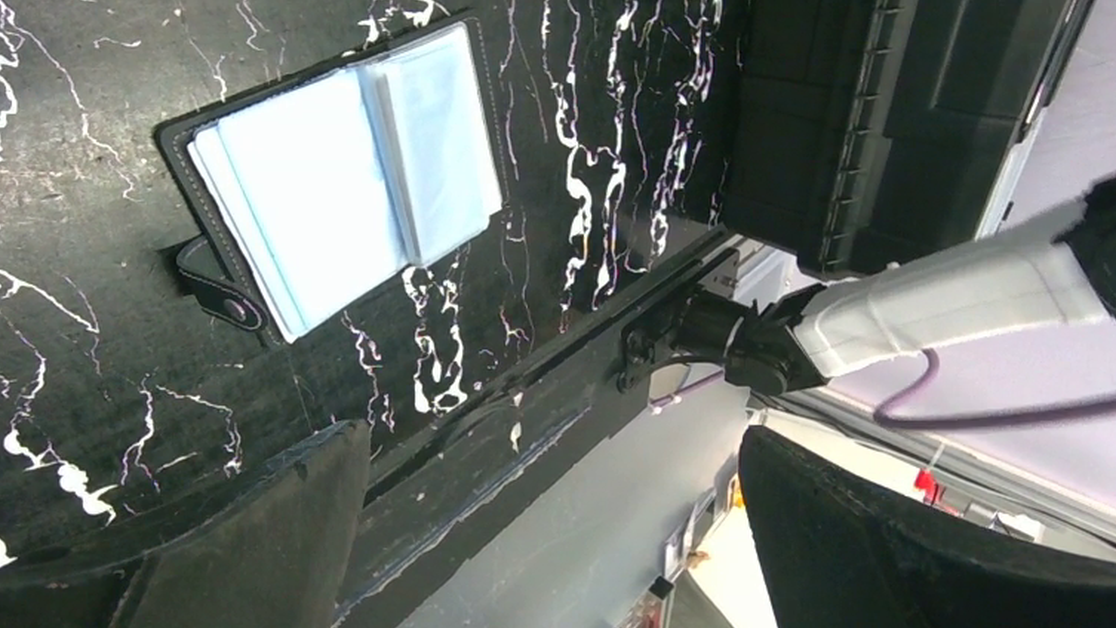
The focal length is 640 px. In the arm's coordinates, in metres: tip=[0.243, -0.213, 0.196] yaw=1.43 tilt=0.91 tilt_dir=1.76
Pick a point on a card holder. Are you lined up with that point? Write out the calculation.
Card holder: at (273, 279)
Where the gripper would land if lowered vertically: (187, 227)
Offset right in the image ≈ 0.023 m
Offset up in the image ≈ -0.029 m
Image right, in the arm's axes = (cos(yaw), sin(yaw)) = (cos(1.43), sin(1.43)) = (0.140, 0.990)
Image up, in the arm's axes = (-sin(yaw), cos(yaw)) = (-0.990, 0.140)
Move = offset right * image right + offset up * image up = 0.023 * (0.140, 0.990) + (-0.029) * (-0.990, 0.140) = (0.032, 0.019) m
New position = tip + move = (0.243, -0.213) + (0.032, 0.019) = (0.275, -0.194) m
Length of the move = sqrt(0.032^2 + 0.019^2) = 0.037 m
Lined up (within 0.02 m)? 0.037 >= 0.02, so no
